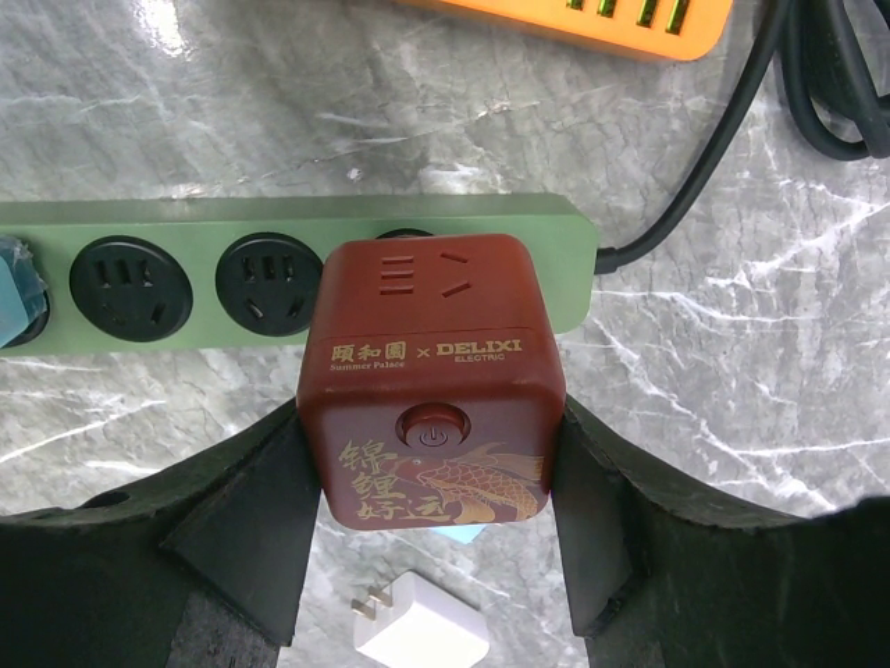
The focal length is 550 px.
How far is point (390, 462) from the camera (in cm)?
12.2
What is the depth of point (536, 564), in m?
0.302
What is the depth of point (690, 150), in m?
0.208
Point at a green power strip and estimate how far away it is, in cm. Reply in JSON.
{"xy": [280, 223], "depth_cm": 17.3}
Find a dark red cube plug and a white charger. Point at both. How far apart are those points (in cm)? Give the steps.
Dark red cube plug: at (431, 383), depth ≈ 10.9 cm
White charger: at (416, 635), depth ≈ 27.8 cm
Difference in the image plane ≈ 14.6 cm
Depth difference = 27.8 - 10.9 = 16.9 cm
Straight-line distance = √(difference in the image plane² + depth difference²) = √(14.6² + 16.9²) = 22.3 cm
